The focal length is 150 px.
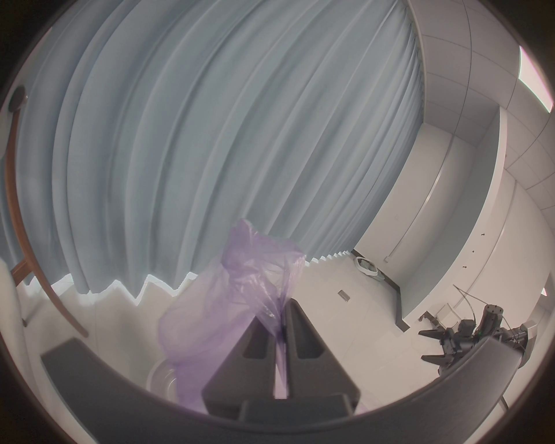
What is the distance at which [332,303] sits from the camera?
105.2cm

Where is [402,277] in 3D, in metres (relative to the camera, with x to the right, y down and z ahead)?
(2.059, 0.915, 1.914)

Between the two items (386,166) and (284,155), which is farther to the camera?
(386,166)

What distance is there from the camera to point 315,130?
58.2 cm

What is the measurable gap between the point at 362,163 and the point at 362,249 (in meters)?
1.767

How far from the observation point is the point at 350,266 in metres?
1.884

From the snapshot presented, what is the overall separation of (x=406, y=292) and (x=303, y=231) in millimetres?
1779

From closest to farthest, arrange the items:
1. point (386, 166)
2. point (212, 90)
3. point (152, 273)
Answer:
point (212, 90)
point (152, 273)
point (386, 166)

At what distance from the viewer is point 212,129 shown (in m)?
0.363

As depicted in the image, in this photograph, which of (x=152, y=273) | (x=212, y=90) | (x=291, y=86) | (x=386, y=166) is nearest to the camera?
(x=212, y=90)

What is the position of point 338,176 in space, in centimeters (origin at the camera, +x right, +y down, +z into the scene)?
(40.0, -30.1, 91.8)

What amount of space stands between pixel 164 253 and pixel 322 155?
874mm

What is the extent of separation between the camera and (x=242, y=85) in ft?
1.055

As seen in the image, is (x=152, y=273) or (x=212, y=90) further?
(x=152, y=273)

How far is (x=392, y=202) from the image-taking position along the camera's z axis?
81.54 inches

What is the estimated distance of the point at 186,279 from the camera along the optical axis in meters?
0.659

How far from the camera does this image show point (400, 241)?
1992mm

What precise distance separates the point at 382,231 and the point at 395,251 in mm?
416

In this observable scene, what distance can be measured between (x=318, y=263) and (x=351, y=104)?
141.4cm

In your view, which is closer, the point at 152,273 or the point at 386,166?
the point at 152,273

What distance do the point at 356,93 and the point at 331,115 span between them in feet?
1.075

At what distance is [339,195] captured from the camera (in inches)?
41.66

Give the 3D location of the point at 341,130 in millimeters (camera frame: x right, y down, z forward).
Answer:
(348, -495, 691)
